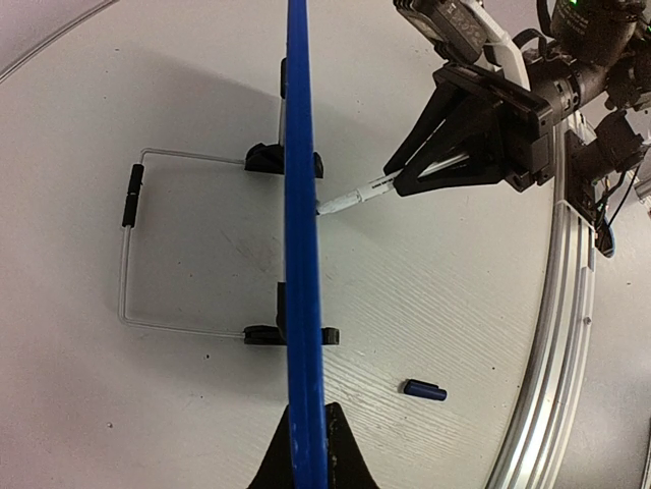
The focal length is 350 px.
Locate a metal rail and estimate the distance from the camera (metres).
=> (554, 336), 0.33 meters
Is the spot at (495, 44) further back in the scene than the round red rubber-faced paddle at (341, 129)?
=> I can't spot any round red rubber-faced paddle.
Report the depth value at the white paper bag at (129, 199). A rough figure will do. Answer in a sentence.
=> I don't see the white paper bag anywhere in the frame.
